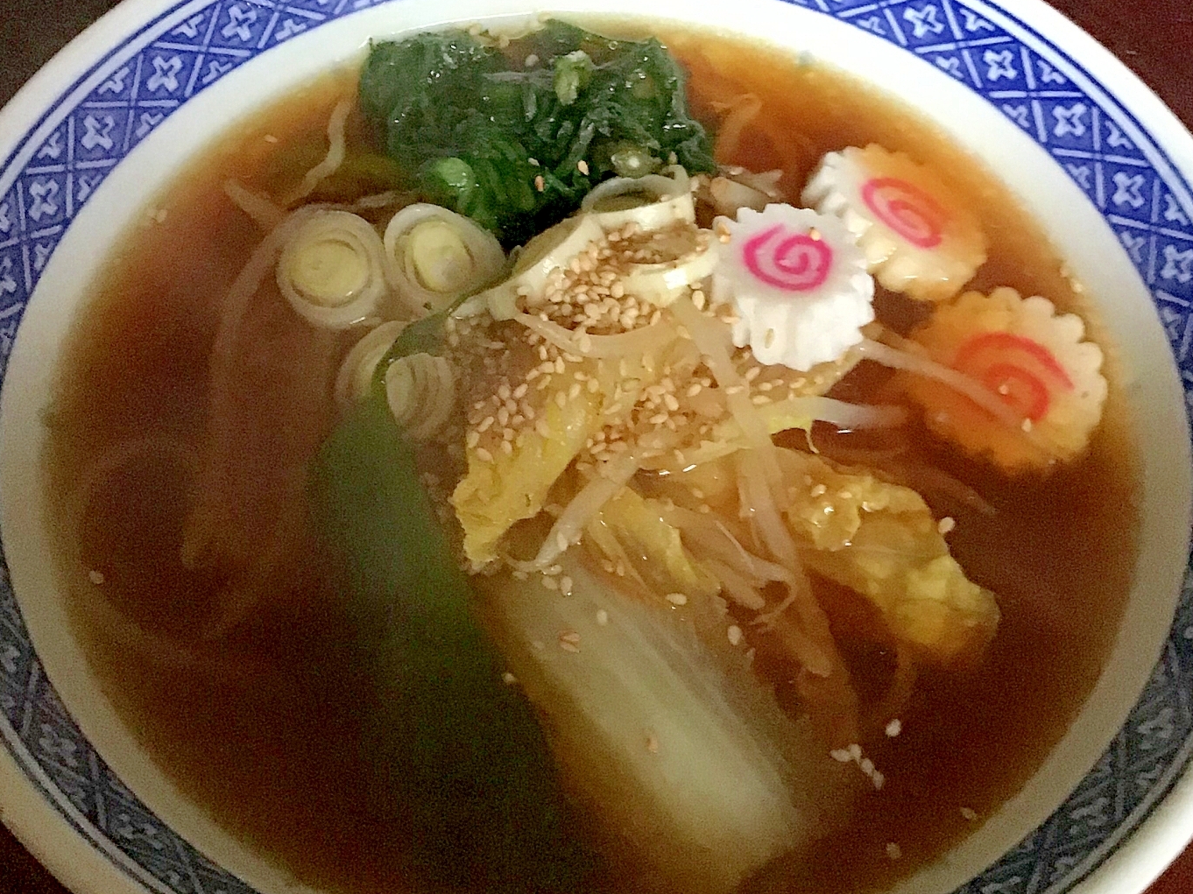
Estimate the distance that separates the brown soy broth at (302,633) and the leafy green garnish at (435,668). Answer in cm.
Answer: Approximately 2.4 cm.
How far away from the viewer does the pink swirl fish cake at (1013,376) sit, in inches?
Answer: Approximately 11.5 in.
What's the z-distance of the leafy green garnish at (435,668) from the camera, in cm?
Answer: Approximately 25.7 cm.
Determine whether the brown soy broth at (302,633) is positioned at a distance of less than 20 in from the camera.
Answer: Yes.
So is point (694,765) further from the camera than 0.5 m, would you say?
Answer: No.
